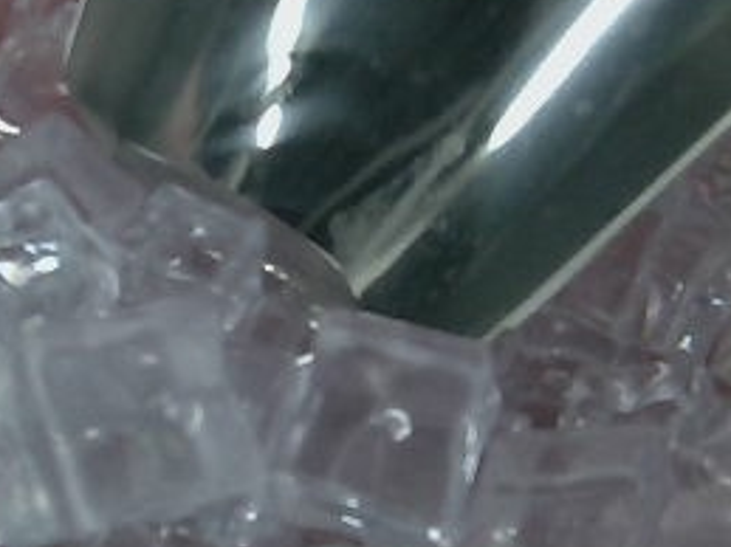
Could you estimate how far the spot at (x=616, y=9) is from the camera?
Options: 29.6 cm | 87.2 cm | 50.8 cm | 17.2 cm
17.2 cm
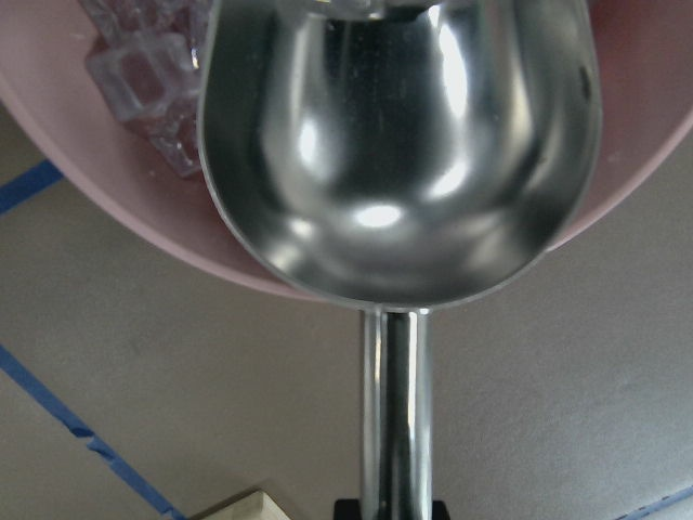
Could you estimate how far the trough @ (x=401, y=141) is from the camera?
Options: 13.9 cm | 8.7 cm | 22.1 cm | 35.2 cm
13.9 cm
